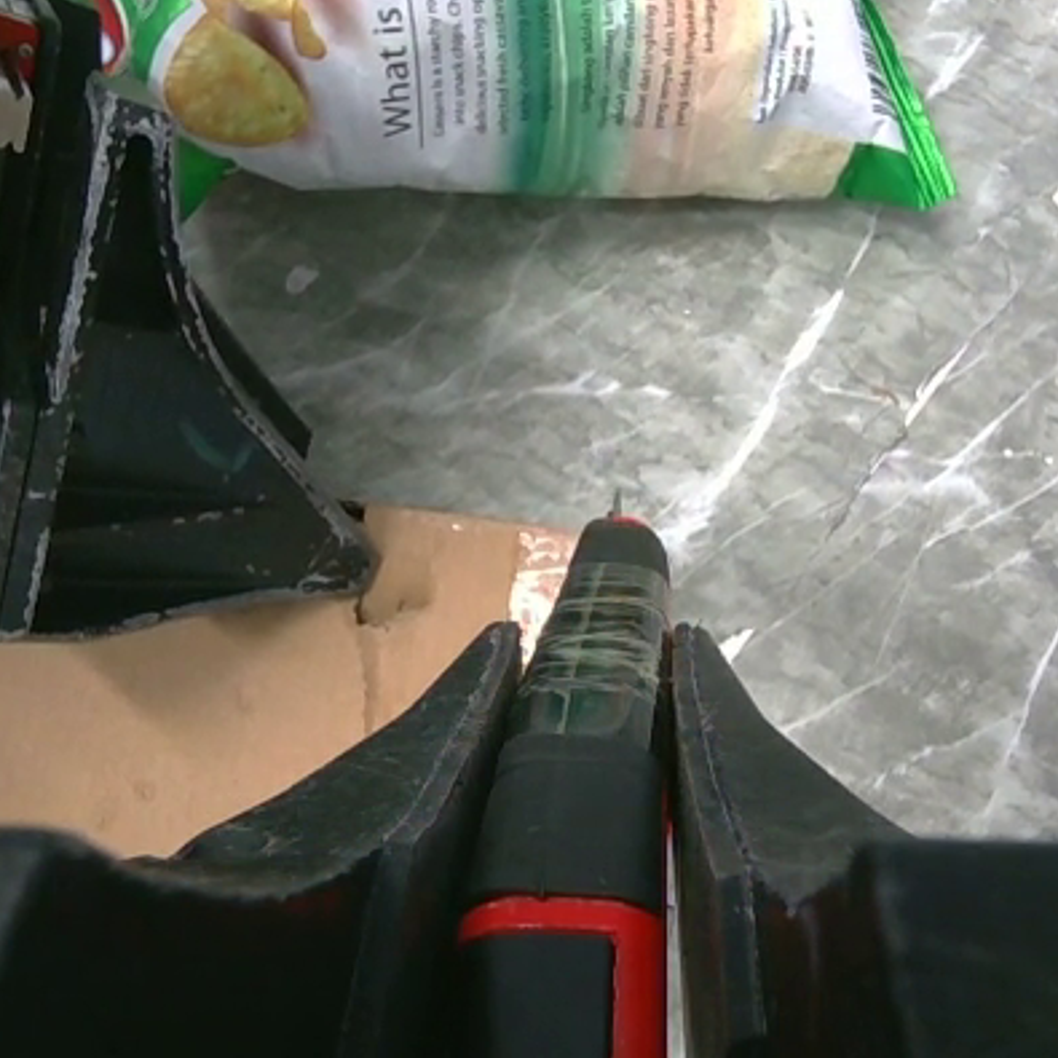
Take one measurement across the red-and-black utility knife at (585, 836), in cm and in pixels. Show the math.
Physical size: about 1.8 cm
Edges: (481, 836), (664, 837)
Size in pixels = sqrt((664 - 481)^2 + (837 - 836)^2) = 183 px
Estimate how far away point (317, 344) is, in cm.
33.1
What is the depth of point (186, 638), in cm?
24.7
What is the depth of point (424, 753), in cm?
9.8
